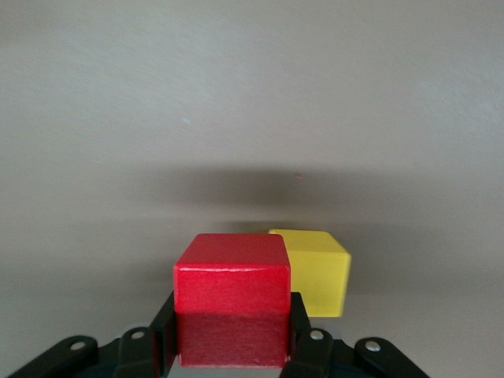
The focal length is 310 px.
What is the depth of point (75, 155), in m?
0.220
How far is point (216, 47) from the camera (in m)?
0.212
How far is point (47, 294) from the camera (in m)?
0.240
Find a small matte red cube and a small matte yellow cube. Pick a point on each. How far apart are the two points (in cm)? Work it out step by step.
Small matte red cube: at (231, 277), depth: about 13.1 cm
Small matte yellow cube: at (319, 260), depth: about 19.6 cm
Offset across the image: about 5.2 cm
Depth offset = 19.6 - 13.1 = 6.5 cm
Straight-line distance = sqrt(offset across the image^2 + depth offset^2) = sqrt(5.2^2 + 6.5^2) = 8.3 cm
